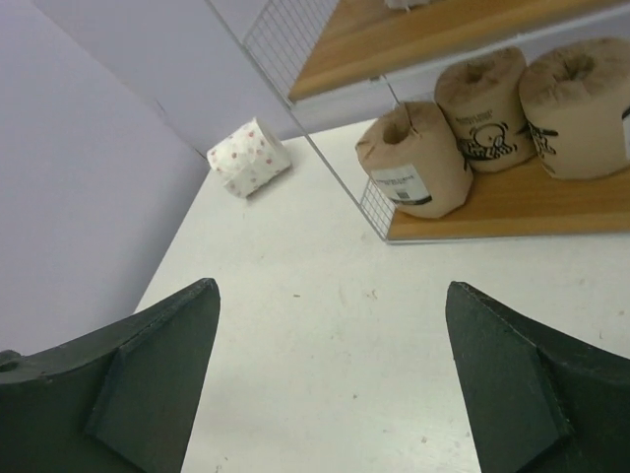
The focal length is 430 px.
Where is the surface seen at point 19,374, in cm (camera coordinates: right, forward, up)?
(-4.7, 7.0, -2.2)

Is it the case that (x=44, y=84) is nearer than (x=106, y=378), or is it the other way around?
(x=106, y=378)

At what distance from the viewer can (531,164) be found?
0.505 meters

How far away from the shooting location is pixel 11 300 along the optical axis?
730 mm

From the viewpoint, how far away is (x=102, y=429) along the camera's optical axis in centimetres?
7.8

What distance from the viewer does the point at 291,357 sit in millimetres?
562

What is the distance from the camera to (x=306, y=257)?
656 millimetres

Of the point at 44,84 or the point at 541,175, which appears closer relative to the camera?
the point at 541,175

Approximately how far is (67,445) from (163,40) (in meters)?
0.836

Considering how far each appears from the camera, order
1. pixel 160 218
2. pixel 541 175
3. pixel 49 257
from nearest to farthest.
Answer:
pixel 541 175
pixel 49 257
pixel 160 218

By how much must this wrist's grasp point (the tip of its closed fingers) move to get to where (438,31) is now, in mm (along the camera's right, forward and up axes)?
(94, 188, 184)

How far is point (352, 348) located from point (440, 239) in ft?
0.568

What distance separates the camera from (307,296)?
60.9 cm

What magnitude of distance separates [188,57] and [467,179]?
1.851 ft

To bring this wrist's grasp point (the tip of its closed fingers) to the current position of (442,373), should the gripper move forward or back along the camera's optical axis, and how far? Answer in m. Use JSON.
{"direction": "forward", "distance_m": 0.287}

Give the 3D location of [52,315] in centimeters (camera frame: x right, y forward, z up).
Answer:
(-46.1, 77.6, -14.0)

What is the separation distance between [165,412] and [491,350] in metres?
0.082

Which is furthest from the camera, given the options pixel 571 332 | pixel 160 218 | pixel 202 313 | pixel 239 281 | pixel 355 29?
pixel 160 218

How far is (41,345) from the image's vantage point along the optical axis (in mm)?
761

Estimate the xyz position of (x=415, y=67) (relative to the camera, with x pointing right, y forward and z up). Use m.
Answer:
(0.082, 0.340, 0.136)

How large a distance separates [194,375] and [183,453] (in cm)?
2.0

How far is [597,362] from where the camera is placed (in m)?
0.076

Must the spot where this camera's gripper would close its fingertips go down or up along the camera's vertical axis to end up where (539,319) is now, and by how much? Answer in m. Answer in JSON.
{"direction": "down", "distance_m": 0.065}

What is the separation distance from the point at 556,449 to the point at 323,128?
800 mm

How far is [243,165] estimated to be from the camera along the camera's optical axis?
77.3 centimetres

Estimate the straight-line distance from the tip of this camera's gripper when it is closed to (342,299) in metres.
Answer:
0.427

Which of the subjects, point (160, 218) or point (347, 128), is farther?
point (160, 218)
